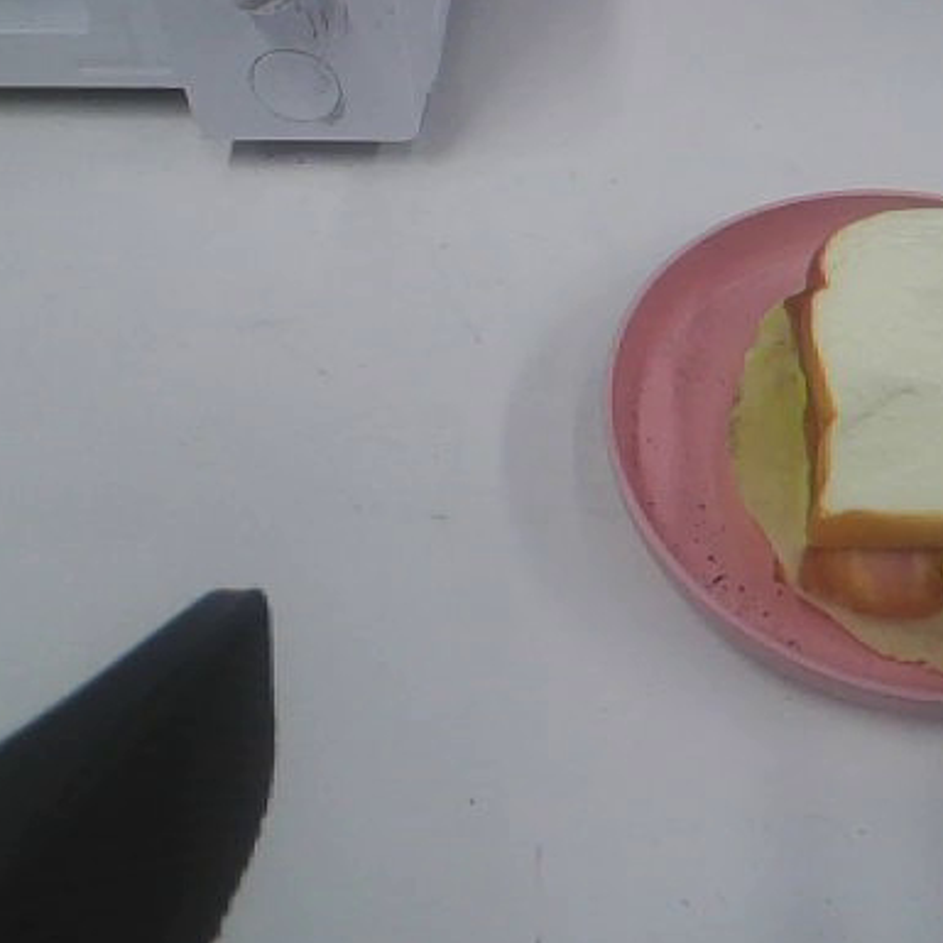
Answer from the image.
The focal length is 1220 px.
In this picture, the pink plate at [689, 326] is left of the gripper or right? To bring the tool in line with the pink plate, nudge it right.
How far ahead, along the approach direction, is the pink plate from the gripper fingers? For the fingertips to be even with the pink plate, the arm must advance 33.5 cm.
